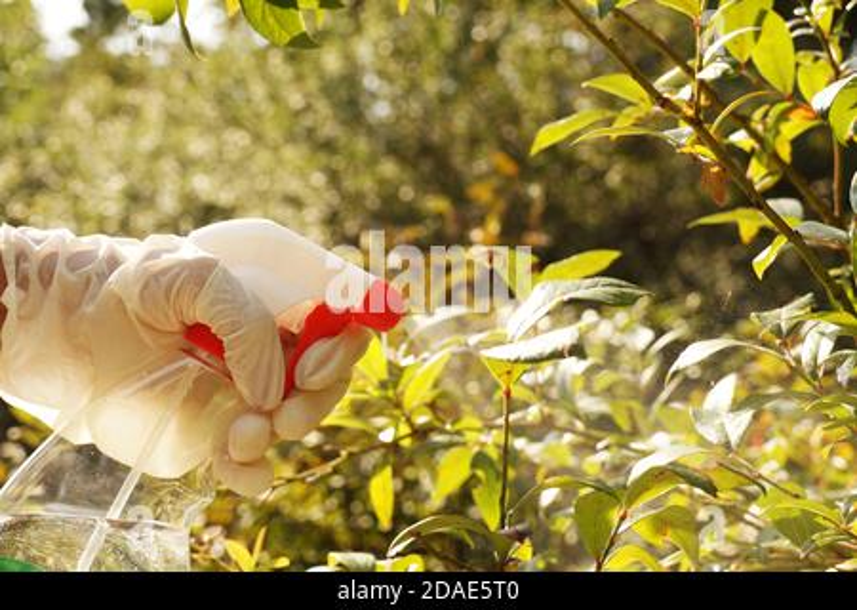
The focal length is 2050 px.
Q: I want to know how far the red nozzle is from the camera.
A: about 87.9 cm
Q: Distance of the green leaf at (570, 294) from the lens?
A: about 84.0 cm
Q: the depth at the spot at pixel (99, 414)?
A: about 88.3 cm
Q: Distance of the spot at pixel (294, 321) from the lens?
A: about 89.7 cm
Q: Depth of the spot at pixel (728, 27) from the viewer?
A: about 97.4 cm
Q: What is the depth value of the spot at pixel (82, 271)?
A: about 88.6 cm
